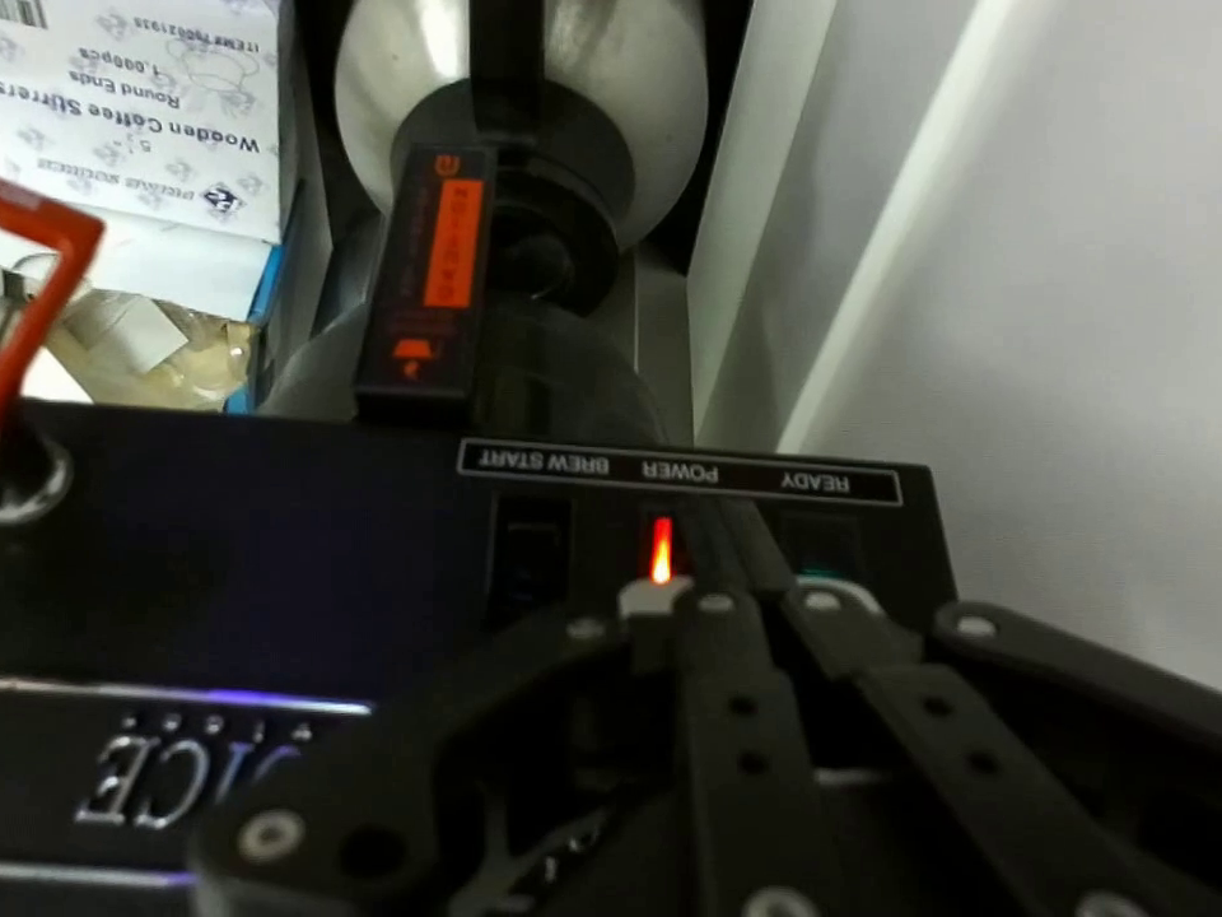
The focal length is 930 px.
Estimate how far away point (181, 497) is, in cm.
18.1
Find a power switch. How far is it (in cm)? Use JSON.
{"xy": [663, 550], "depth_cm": 16.8}
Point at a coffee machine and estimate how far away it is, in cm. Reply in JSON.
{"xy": [229, 547], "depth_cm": 17.5}
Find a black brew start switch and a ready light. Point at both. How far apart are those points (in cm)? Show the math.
Black brew start switch: pixel (531, 547), depth: about 17.9 cm
Ready light: pixel (825, 547), depth: about 18.3 cm
Gap in the image plane: about 5.7 cm
Depth gap = 18.3 - 17.9 = 0.4 cm
Total distance = sqrt(gap in the image plane^2 + depth gap^2) = sqrt(5.7^2 + 0.4^2) = 5.7 cm
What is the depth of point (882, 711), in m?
0.098
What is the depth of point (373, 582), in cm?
17.3
